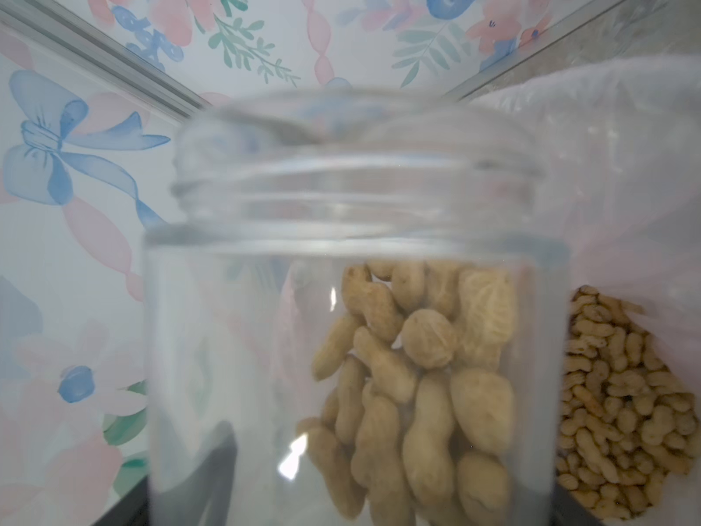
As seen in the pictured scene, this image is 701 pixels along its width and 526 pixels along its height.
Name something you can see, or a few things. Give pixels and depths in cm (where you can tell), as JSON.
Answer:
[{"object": "corner post", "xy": [137, 68], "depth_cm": 39.0}, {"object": "peanuts", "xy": [415, 364]}, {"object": "open jar", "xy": [355, 282]}]

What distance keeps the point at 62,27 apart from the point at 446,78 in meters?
0.493

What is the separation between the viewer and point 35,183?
29.7 cm

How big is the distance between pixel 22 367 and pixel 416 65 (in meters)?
0.559

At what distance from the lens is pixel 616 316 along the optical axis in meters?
0.270

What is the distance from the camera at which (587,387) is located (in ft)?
0.924

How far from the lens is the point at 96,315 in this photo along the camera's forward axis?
30.5 centimetres

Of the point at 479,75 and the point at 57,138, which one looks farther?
the point at 479,75

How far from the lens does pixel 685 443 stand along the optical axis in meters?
0.251

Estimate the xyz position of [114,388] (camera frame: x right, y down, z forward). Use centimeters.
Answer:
(-24.5, 12.2, 30.0)

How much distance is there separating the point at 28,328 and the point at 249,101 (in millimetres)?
373

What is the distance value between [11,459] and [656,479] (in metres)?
0.548

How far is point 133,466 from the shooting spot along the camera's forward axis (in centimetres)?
29.4

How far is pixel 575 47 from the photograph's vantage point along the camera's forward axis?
1.203 feet

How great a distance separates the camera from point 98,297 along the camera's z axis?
31.1cm

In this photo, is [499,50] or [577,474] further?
[499,50]

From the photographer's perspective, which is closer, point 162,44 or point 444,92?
point 162,44

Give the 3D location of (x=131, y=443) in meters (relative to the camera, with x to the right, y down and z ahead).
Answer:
(-0.226, 0.174, 0.297)
